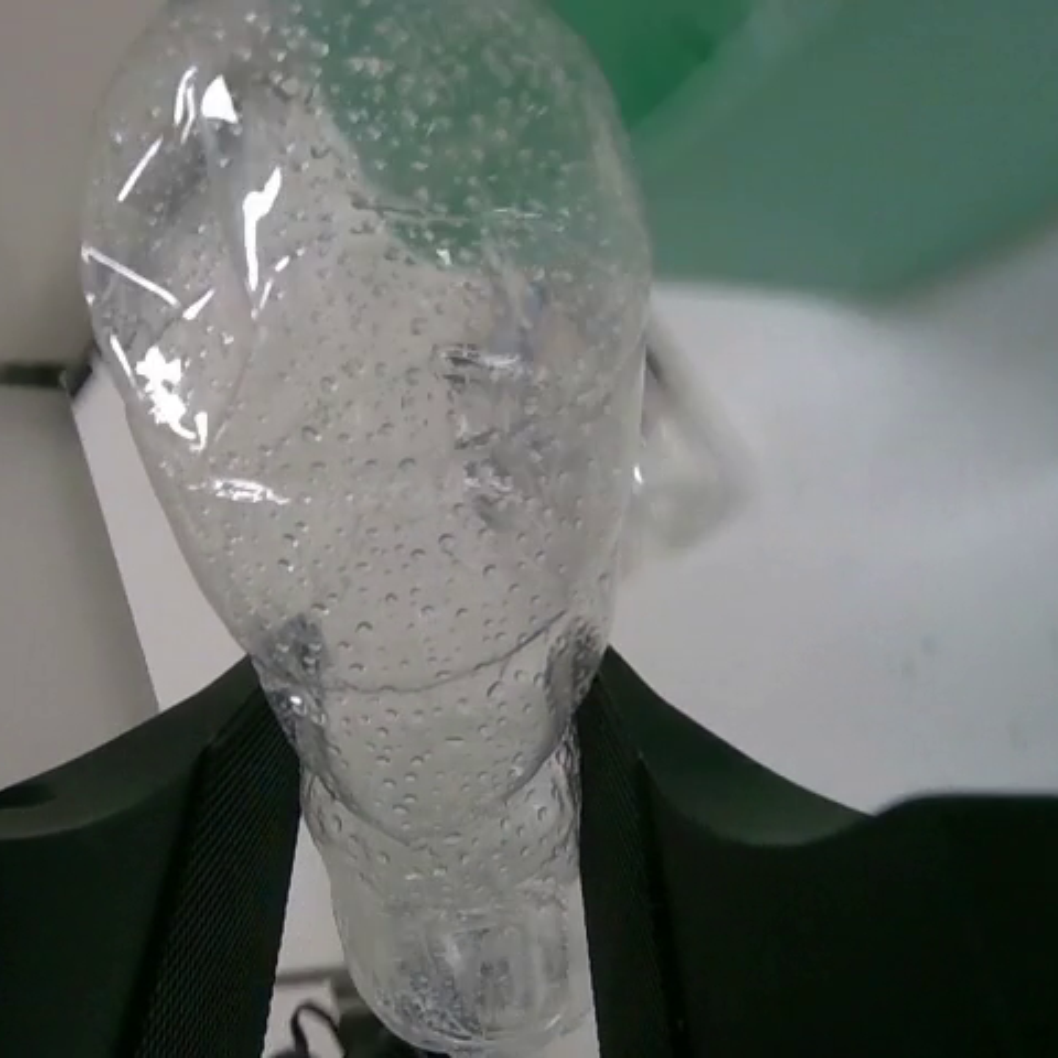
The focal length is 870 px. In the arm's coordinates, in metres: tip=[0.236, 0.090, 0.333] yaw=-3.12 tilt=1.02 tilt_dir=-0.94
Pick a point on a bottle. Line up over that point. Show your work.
Bottle: at (371, 274)
Where the gripper would land: (959, 523)
Gap right in the picture ≈ 0.029 m (measured in the arm's xy plane; from this camera angle, the point appears left of the landing spot)
Gap up in the picture ≈ 0.052 m
Picture right, in the arm's axes = (cos(yaw), sin(yaw)) = (cos(-3.12), sin(-3.12)) = (-1.000, -0.022)
Picture up, in the arm's axes = (-sin(yaw), cos(yaw)) = (0.022, -1.000)
Move = gap right · picture right + gap up · picture up = 0.029 · (-1.000, -0.022) + 0.052 · (0.022, -1.000) = (-0.028, -0.053) m
Goal = tip + move = (0.236, 0.090) + (-0.028, -0.053) = (0.208, 0.037) m
Distance to move = √((-0.028)² + (-0.053)²) = 0.060 m
Lined up before the move (within 0.02 m)? 0.060 ≥ 0.02, so no
